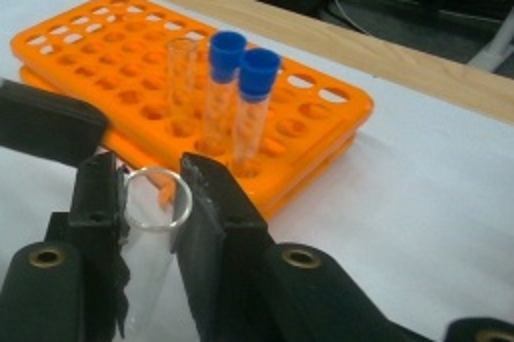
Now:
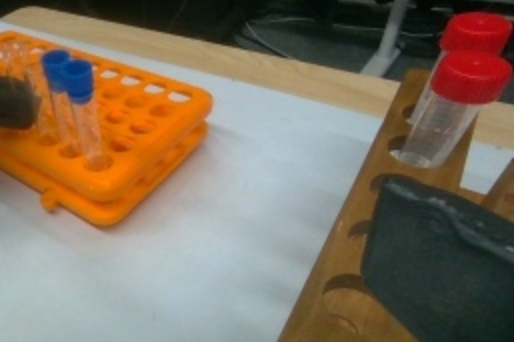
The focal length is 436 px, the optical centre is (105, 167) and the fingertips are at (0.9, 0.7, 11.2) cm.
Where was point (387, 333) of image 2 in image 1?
out of view
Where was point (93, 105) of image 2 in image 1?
[264, 104]
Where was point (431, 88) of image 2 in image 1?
out of view
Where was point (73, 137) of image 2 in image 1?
[212, 129]
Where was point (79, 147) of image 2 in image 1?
[220, 143]
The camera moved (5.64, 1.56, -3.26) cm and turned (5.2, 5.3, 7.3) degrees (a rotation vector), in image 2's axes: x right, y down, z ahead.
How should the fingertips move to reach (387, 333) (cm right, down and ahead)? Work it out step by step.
Match in image 1: out of view, so can't triangulate
Depth ≈ 13.3 cm
Right of the camera = (x − centre x) × depth / focal length = (387 − 105) × 13.3 / 436 = 8.6 cm
Down from the camera = (y − centre y) × depth / focal length = (333 − 167) × 13.3 / 436 = 5.1 cm
From the fingertips = (right, down, depth) − fingertips = (8.6, 5.1, 13.3) − (0.9, 0.7, 11.2) = (7.7, 4.4, 2.1) cm
Is that point where the fingertips would close? no
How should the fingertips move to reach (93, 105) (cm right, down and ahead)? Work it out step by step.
Match in image 1: (264, 104)
Lens distortion: small
With the camera's turn undone = (264, 104) rotated by (-5.2, -5.3, -7.3) degrees = (212, 129)
Parallax in x = 212 − 93 = 119 px
Pixels from centre = 212 − 105 = 107 px
Depth = (focal length × move right − pixels from centre × move ahead) / parallax = (436 × 5.64 − 107 × (-3.26)) / 119 = (2459.04 − (-348.82)) / 119 = 2807.86 / 119 = 23.6 cm
Right of the camera = (x − centre x) × depth / focal length = (93 − 105) × 23.6 / 436 = -0.6 cm
Down from the camera = (y − centre y) × depth / focal length = (105 − 167) × 23.6 / 436 = -3.4 cm
From the fingertips = (right, down, depth) − fingertips = (-0.6, -3.4, 23.6) − (0.9, 0.7, 11.2) = (-1.5, -4.1, 12.4) cm
Is that point where the fingertips would close? no
